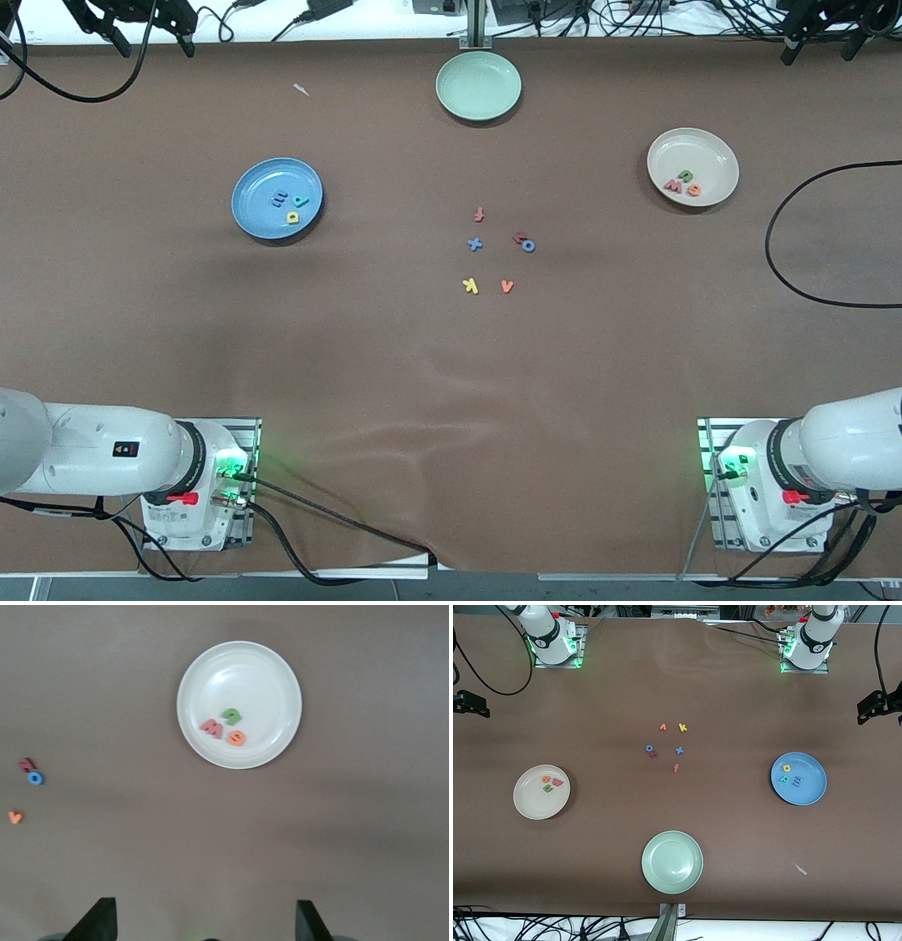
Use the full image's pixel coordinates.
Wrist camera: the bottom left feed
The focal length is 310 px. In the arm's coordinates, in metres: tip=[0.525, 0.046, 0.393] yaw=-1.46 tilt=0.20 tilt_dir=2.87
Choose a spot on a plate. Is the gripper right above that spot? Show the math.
Plate: at (203, 677)
Going straight down, the gripper lands at: (236, 766)
Gap right in the picture ≈ -0.052 m
Gap up in the picture ≈ 0.144 m
Picture right, in the arm's axes = (cos(yaw), sin(yaw)) = (cos(-1.46), sin(-1.46)) = (0.111, -0.994)
Picture up, in the arm's axes = (-sin(yaw), cos(yaw)) = (0.994, 0.111)
Move = gap right × picture right + gap up × picture up = -0.052 × (0.111, -0.994) + 0.144 × (0.994, 0.111) = (0.137, 0.068) m
New position = tip + move = (0.525, 0.046) + (0.137, 0.068) = (0.662, 0.114) m
Length of the move = √(0.137² + 0.068²) = 0.153 m
Lined up (within 0.02 m)? 0.153 ≥ 0.02, so no
